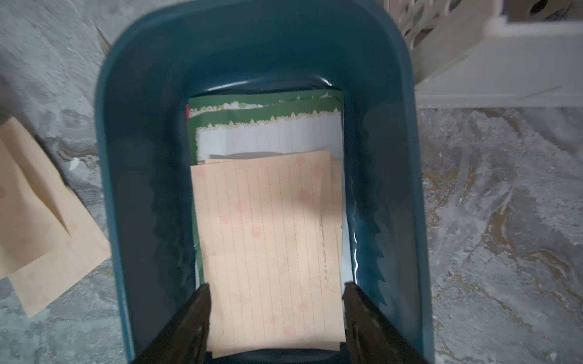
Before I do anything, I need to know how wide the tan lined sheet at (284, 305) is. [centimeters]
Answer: The tan lined sheet at (284, 305): about 10.6 centimeters.
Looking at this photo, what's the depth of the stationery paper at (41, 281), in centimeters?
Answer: That's 19.2 centimeters.
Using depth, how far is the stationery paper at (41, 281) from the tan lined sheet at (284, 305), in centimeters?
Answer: 23.1 centimeters
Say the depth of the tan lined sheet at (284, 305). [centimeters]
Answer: Roughly 16.3 centimeters from the viewpoint.
